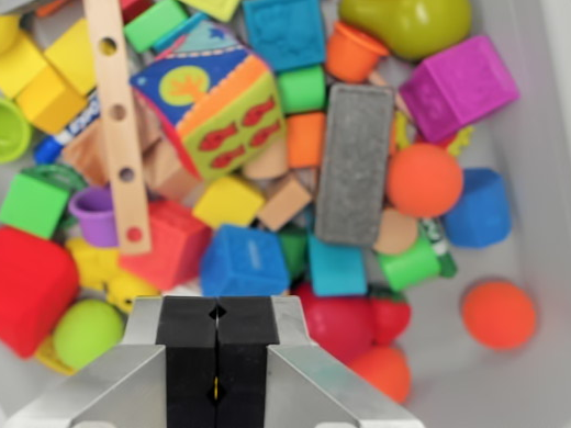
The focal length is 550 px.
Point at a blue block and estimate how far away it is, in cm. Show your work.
Pixel: (282, 22)
Endpoints: (250, 39), (323, 23)
Size in the image = √((323 − 250)² + (39 − 23)²) = 75 px
Real size ≈ 5.5 cm
Depth = focal length × real size / size in the image = 550 × 5.5 / 75 = 40.3 cm
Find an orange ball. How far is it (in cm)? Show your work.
Pixel: (424, 177)
Endpoints: (387, 181), (462, 181)
Size in the image = 462 − 387 = 75 px
Real size ≈ 5.8 cm
Depth = focal length × real size / size in the image = 550 × 5.8 / 75 = 42.5 cm
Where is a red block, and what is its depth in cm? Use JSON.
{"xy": [19, 283], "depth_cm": 45.7}
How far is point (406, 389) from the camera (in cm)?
51.9
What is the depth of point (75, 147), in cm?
47.1
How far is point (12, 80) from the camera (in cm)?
45.2
